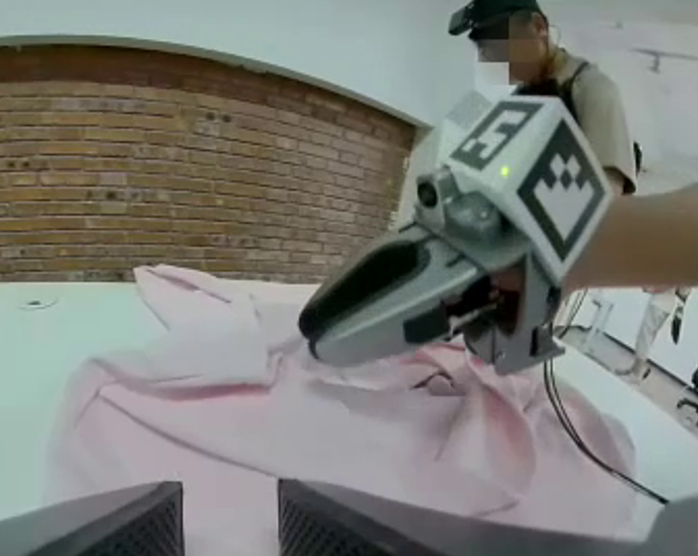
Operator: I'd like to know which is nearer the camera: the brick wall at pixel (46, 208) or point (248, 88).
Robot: the brick wall at pixel (46, 208)
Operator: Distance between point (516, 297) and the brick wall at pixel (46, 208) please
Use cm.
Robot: about 142.9 cm
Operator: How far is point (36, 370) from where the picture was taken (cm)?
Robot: about 16.5 cm
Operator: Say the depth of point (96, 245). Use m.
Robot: about 1.010 m
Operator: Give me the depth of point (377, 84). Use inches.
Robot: about 58.0 in
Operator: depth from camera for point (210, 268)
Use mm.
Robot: about 1365 mm
